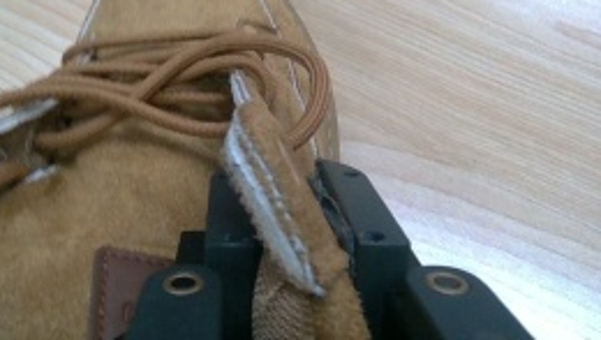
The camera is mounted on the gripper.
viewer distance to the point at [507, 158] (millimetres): 231
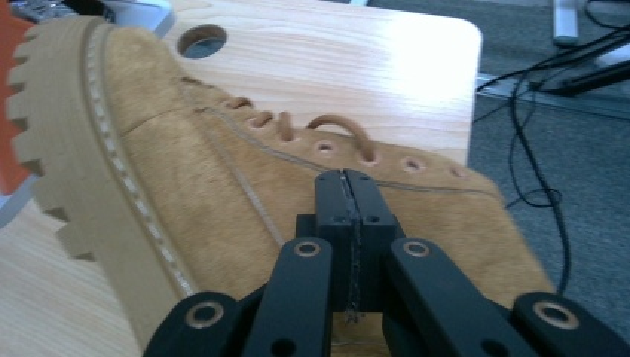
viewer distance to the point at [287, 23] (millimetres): 311
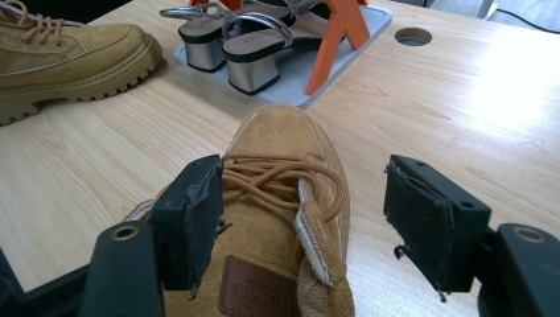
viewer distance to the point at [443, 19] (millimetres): 421
